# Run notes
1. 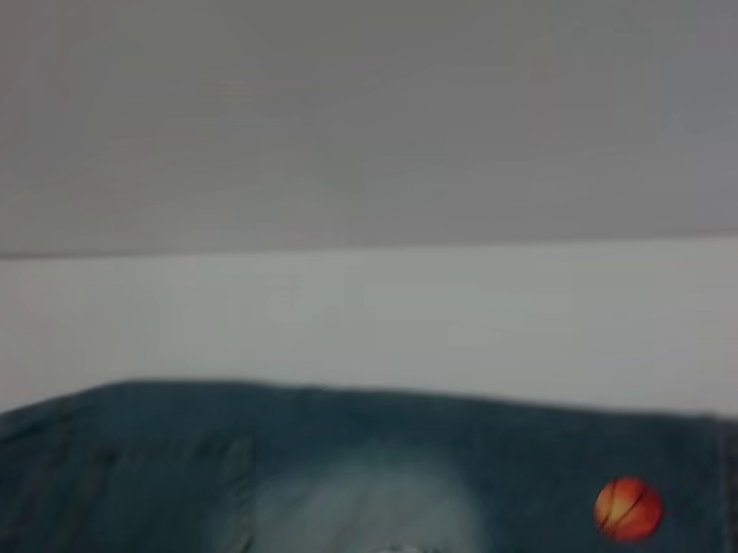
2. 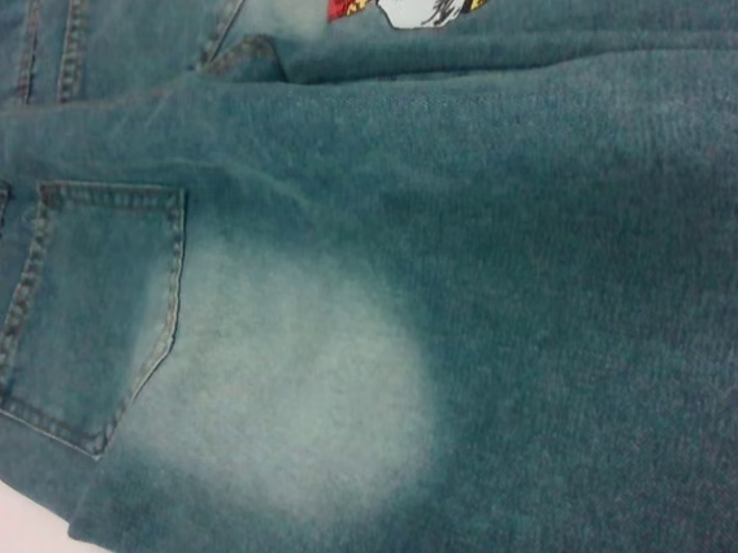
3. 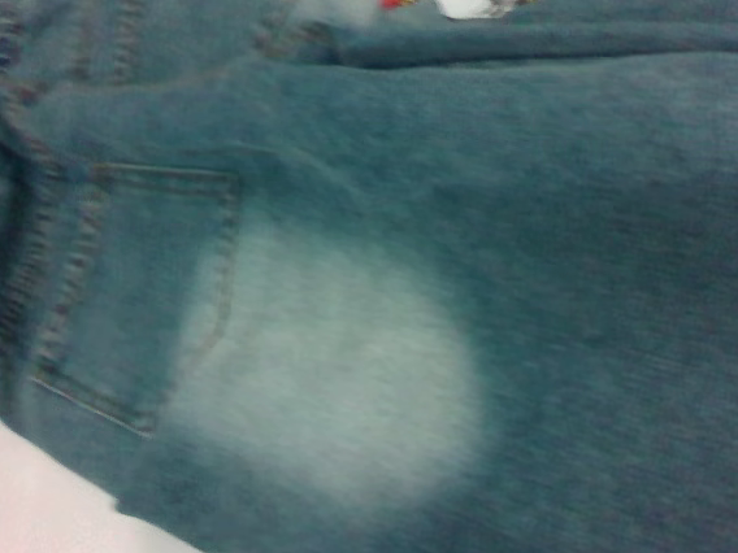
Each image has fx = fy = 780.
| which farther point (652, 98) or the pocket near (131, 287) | the pocket near (131, 287) |
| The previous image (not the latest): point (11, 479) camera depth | 35.8 centimetres |
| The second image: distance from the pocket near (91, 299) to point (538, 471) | 21.8 centimetres |
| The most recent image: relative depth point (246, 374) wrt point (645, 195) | 8.5 centimetres |
